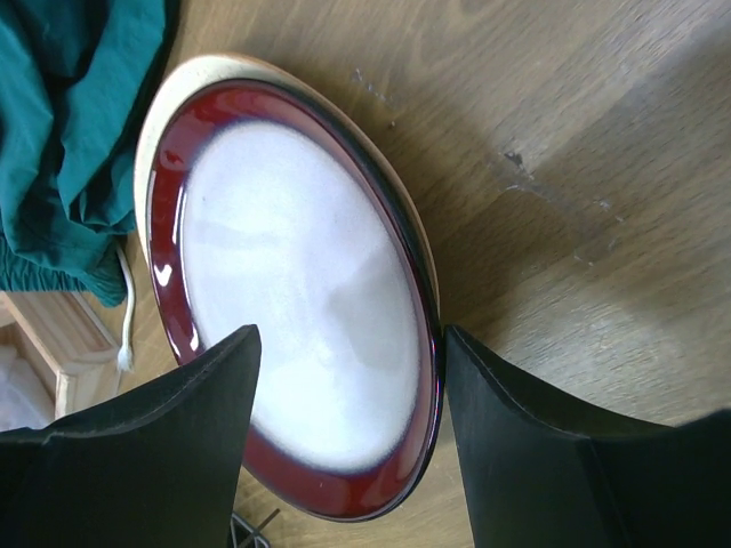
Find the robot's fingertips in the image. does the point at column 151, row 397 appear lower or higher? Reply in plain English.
In the image, the point at column 151, row 397 appears lower than the robot's fingertips.
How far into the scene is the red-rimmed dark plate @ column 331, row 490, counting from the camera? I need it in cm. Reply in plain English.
Its depth is about 22.1 cm.
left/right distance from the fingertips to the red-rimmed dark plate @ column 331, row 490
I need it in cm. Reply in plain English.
For the red-rimmed dark plate @ column 331, row 490: 1.2 cm to the left.
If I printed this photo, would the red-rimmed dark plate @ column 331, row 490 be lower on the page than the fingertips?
Yes.
